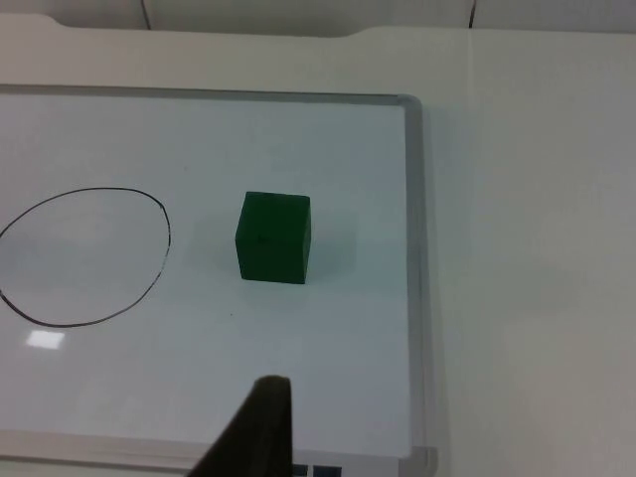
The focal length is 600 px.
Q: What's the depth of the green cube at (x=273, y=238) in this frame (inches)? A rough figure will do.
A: Maybe 17 in.
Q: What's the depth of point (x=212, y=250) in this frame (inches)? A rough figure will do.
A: Maybe 19 in.
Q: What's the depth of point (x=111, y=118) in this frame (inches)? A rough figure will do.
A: Maybe 24 in.
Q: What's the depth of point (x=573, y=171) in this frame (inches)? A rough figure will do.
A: Maybe 21 in.
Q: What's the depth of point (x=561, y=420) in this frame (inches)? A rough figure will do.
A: Maybe 16 in.
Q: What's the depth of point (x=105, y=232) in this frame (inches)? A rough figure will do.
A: Maybe 20 in.
